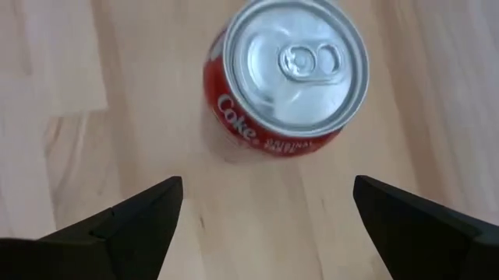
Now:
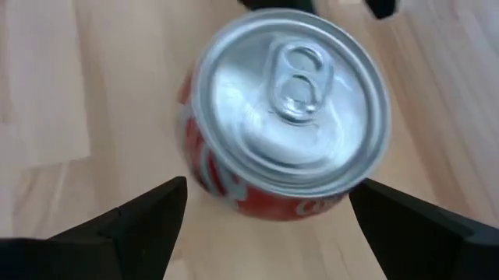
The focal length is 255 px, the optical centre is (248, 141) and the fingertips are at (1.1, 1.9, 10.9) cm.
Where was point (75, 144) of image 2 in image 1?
[93, 95]
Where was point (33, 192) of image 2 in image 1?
[59, 137]
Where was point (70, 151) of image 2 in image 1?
[89, 102]
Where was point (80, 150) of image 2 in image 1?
[97, 101]
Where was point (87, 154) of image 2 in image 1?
[105, 105]
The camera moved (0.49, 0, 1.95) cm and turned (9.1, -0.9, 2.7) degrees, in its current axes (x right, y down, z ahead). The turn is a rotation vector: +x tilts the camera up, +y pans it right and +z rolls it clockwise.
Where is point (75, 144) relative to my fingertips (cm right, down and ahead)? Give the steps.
In image 1: (93, 95)
Lens distortion: small
Corrected for the turn = (93, 95) rotated by (-9.1, 0.9, -2.7) degrees = (99, 143)
Disparity in x = 99 - 75 = 24 px
Pixels from centre = 99 - 248 = -149 px
Depth = (focal length * move right - pixels from centre * move ahead) / disparity = (255 * 0.49 - (-149) * 1.95) / 24 = (124.95 - (-290.55)) / 24 = 415.5 / 24 = 17.3 cm
Right of the camera ≈ -11.9 cm
Down from the camera ≈ 0.2 cm
Offset = (right, down, depth) - fingertips = (-11.9, 0.2, 17.3) - (1.1, 1.9, 10.9) = (-13.0, -1.7, 6.4) cm
Between the fingers? no
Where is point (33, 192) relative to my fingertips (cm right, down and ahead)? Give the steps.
In image 1: (59, 137)
Lens distortion: small
Corrected for the turn = (59, 137) rotated by (-9.1, 0.9, -2.7) degrees = (64, 186)
Disparity in x = 64 - 33 = 31 px
Pixels from centre = 64 - 248 = -184 px
Depth = (focal length * move right - pixels from centre * move ahead) / disparity = (255 * 0.49 - (-184) * 1.95) / 31 = (124.95 - (-358.8)) / 31 = 483.75 / 31 = 15.6 cm
Right of the camera ≈ -13.3 cm
Down from the camera ≈ 3.2 cm
Offset = (right, down, depth) - fingertips = (-13.3, 3.2, 15.6) - (1.1, 1.9, 10.9) = (-14.4, 1.3, 4.7) cm
Between the fingers? no
